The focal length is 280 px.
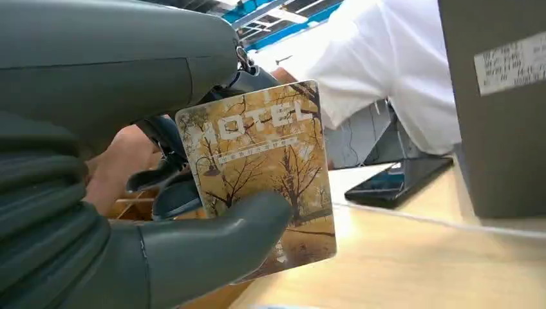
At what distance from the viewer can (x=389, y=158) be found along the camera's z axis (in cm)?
201.1

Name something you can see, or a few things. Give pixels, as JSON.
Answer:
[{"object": "hotel card", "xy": [261, 170]}]
